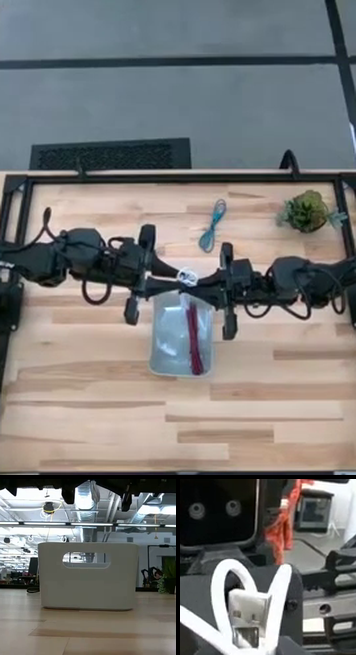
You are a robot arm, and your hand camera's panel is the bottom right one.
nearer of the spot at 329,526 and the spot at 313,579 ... the spot at 313,579
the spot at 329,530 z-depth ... 4.202 m
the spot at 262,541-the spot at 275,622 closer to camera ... the spot at 275,622
